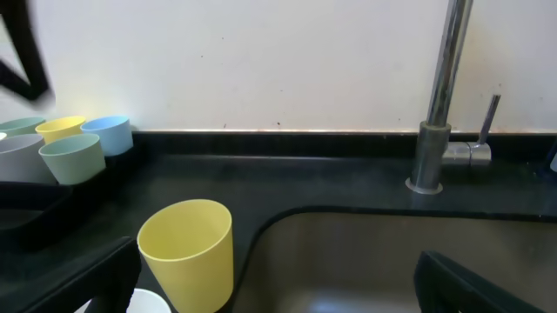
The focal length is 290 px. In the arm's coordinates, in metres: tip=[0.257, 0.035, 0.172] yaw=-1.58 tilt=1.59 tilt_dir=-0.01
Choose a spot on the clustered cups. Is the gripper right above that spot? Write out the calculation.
Clustered cups: pixel (74, 155)
Going straight down, the gripper lands: below the picture
Offset right in the picture ~ -0.288 m
Offset up in the picture ~ 0.267 m
Picture right, in the arm's axes = (cos(yaw), sin(yaw)) = (cos(-1.58), sin(-1.58)) = (-0.009, -1.000)
Picture up, in the arm's axes = (-sin(yaw), cos(yaw)) = (1.000, -0.009)
Move = offset right * picture right + offset up * picture up = -0.288 * (-0.009, -1.000) + 0.267 * (1.000, -0.009) = (0.270, 0.286) m
New position = tip + move = (0.257, 0.035) + (0.270, 0.286) = (0.527, 0.321) m
Distance to move = sqrt(0.270**2 + 0.286**2) = 0.393 m
Lined up (within 0.02 m)? 0.393 >= 0.02, so no
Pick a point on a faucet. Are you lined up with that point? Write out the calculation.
Faucet: pixel (444, 104)
Going straight down, the gripper lands: below the picture
Offset right in the picture ~ 0.196 m
Offset up in the picture ~ 0.274 m
Picture right, in the arm's axes = (cos(yaw), sin(yaw)) = (cos(-1.58), sin(-1.58)) = (-0.009, -1.000)
Picture up, in the arm's axes = (-sin(yaw), cos(yaw)) = (1.000, -0.009)
Move = offset right * picture right + offset up * picture up = 0.196 * (-0.009, -1.000) + 0.274 * (1.000, -0.009) = (0.272, -0.198) m
New position = tip + move = (0.257, 0.035) + (0.272, -0.198) = (0.529, -0.163) m
Distance to move = sqrt(0.272**2 + (-0.198)**2) = 0.336 m
Lined up (within 0.02 m)? 0.336 >= 0.02, so no
